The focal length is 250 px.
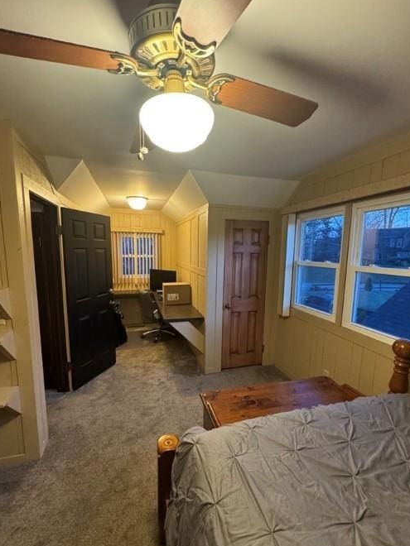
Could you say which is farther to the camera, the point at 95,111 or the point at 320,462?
the point at 95,111

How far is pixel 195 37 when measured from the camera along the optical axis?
748 mm

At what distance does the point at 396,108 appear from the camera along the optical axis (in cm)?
149

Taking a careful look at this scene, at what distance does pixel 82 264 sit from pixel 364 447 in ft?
9.70

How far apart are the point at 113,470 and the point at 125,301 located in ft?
11.9

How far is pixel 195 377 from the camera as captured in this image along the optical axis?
3.11 m

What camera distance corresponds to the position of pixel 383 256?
2.07 meters

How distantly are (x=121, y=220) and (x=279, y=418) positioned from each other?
4801 millimetres

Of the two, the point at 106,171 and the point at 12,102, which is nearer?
the point at 12,102

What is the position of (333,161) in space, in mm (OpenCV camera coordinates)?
(1188, -1016, 2362)

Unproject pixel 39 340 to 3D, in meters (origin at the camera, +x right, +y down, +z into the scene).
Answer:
(-1.35, 0.56, 2.04)

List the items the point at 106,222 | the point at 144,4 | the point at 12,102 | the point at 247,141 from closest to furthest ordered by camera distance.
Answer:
the point at 144,4, the point at 12,102, the point at 247,141, the point at 106,222

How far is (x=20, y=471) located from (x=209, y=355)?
2049 mm

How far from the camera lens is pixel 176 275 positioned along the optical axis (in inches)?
197

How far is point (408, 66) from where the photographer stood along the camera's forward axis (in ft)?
3.79

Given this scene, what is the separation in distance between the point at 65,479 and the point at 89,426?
54cm

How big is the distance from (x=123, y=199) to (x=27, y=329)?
291 centimetres

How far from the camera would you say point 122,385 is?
291cm

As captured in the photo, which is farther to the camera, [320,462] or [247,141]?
[247,141]

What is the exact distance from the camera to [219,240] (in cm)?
313

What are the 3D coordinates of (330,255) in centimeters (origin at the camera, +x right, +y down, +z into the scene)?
(133, -18, 264)

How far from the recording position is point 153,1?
870 mm

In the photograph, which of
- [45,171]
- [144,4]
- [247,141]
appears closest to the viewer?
[144,4]
